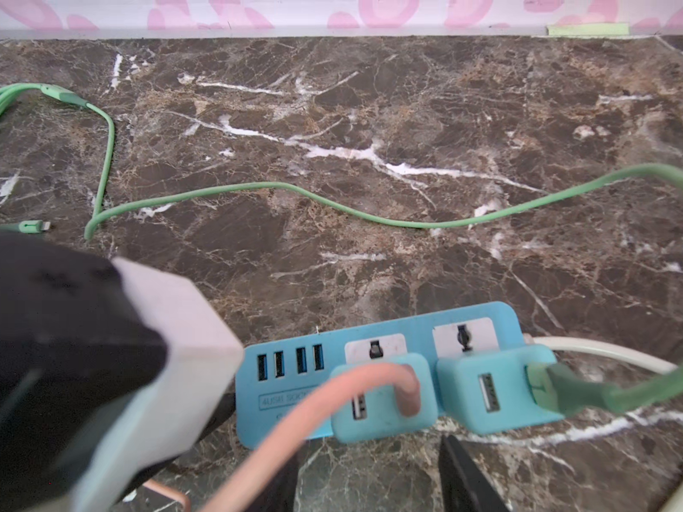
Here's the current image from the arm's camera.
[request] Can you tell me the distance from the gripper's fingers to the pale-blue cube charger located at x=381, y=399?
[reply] 1.3 cm.
